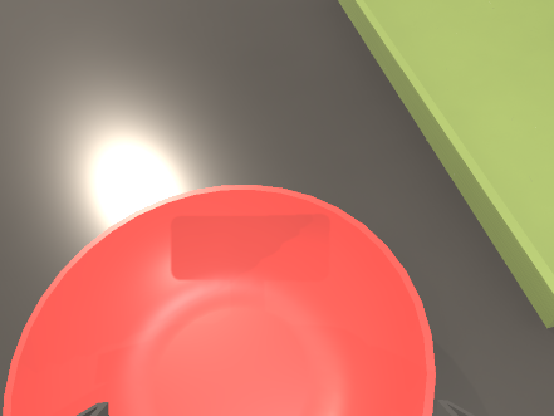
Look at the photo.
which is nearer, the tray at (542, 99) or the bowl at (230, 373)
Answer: the bowl
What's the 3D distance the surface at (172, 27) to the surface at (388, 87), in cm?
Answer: approx. 17.6 cm
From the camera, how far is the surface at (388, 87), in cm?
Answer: approx. 32.3 cm
